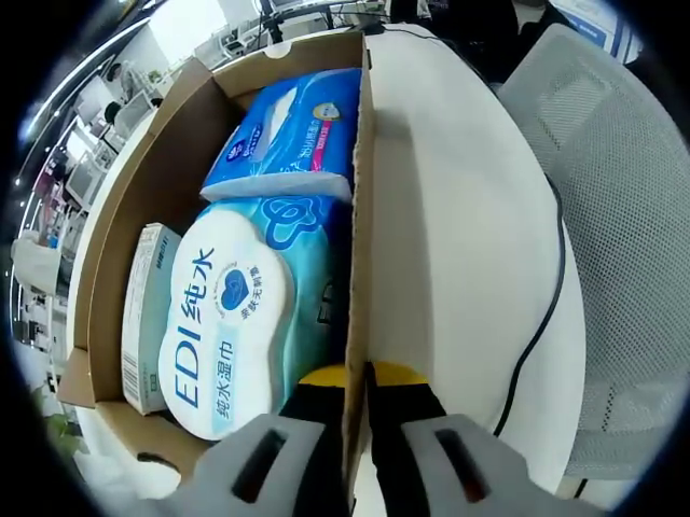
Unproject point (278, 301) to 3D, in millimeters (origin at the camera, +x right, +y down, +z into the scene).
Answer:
(-28, 14, 76)

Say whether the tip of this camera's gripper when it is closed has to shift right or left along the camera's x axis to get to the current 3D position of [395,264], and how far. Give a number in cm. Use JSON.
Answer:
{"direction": "right", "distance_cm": 2.5}

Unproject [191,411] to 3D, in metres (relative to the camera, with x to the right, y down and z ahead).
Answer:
(-0.076, 0.069, 0.065)

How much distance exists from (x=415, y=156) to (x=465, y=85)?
171mm

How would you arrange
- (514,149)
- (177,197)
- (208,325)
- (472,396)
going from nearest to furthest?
(208,325), (472,396), (177,197), (514,149)

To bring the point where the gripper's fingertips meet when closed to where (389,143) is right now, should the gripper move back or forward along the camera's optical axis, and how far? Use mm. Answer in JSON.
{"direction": "forward", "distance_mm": 44}

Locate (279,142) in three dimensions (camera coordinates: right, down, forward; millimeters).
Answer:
(-43, -66, 108)

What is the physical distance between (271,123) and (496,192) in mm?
166

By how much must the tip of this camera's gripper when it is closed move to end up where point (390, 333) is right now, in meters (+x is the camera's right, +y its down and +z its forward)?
(0.021, -0.011, -0.003)

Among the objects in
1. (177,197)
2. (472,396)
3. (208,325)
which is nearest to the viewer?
(208,325)

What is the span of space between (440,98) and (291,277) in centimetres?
24.0

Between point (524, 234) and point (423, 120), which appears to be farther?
point (423, 120)

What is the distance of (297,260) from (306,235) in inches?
0.47

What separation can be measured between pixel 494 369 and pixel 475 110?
9.51 inches

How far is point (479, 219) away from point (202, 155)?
0.228 metres

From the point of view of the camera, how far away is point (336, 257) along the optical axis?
102mm

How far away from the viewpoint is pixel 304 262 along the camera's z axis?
88 millimetres

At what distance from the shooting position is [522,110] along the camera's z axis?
0.527ft

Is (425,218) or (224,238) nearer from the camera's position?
(224,238)

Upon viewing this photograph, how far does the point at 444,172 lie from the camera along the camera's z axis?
15.3cm

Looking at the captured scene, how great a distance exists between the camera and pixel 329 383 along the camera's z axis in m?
0.081

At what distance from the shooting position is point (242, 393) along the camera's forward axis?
0.066 metres

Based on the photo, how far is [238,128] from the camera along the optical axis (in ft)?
0.427

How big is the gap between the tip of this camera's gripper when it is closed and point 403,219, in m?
0.087

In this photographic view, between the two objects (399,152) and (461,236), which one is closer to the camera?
(461,236)

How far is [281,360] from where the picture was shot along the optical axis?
0.075 m

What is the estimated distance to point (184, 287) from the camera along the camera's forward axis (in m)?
0.083
